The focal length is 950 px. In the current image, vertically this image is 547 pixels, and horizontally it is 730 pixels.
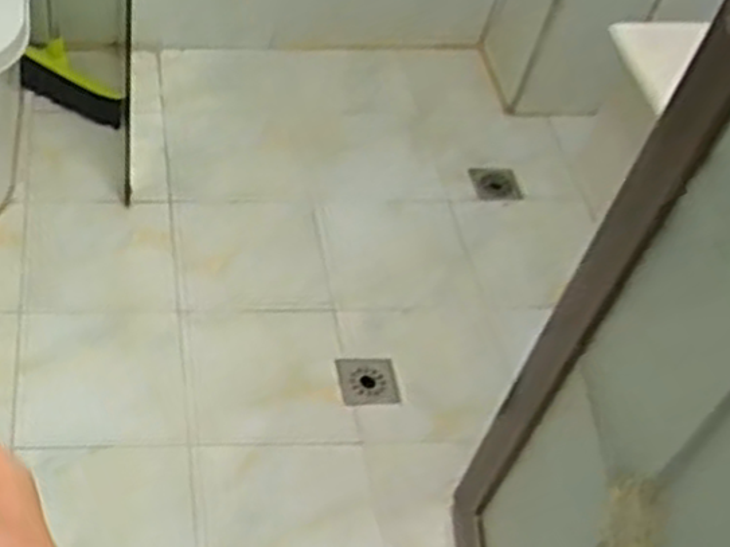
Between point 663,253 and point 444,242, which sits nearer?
point 663,253

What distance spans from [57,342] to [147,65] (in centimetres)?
81.0

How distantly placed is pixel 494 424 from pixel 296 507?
1.039 feet

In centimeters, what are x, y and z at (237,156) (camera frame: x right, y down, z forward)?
(-28.0, -25.7, 208.2)

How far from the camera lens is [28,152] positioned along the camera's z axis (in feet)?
6.358

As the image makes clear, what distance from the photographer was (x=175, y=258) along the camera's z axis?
180.8 cm

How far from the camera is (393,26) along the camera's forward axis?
2280mm

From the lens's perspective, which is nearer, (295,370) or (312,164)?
(295,370)

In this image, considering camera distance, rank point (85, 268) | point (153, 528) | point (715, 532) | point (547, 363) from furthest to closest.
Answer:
point (85, 268)
point (153, 528)
point (547, 363)
point (715, 532)

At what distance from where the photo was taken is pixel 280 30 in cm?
231.7

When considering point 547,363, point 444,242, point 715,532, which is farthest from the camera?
point 444,242

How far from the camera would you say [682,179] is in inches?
40.42

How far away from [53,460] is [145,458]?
0.161m

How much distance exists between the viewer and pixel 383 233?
202.8 cm

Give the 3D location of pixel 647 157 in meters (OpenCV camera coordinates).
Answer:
(0.284, -0.119, 1.082)

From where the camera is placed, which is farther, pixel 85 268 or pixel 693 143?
pixel 85 268

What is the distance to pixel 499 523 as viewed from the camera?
135.9 cm

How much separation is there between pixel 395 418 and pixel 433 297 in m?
0.255

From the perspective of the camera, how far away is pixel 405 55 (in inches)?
90.60

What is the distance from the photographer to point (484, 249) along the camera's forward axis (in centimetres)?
177.2

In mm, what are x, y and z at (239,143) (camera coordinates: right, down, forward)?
(-275, -287, 2091)

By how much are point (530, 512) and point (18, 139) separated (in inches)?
50.90

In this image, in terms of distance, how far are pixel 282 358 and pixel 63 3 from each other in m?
1.122
